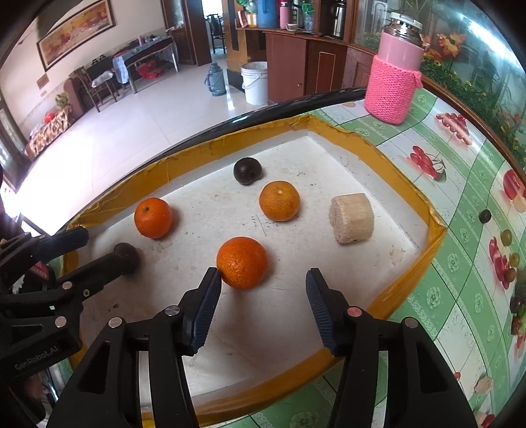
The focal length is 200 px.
The orange seen at (242, 262) is not as close as the pink knit-sleeved flask seen at (393, 84) to which side edge of the photo, left or right?
Answer:
right
Of the two ends of the x-interval covering the orange seen at (242, 262) and the pink knit-sleeved flask seen at (393, 84), which, left or right, is set by the pink knit-sleeved flask seen at (393, 84)?
Answer:
right
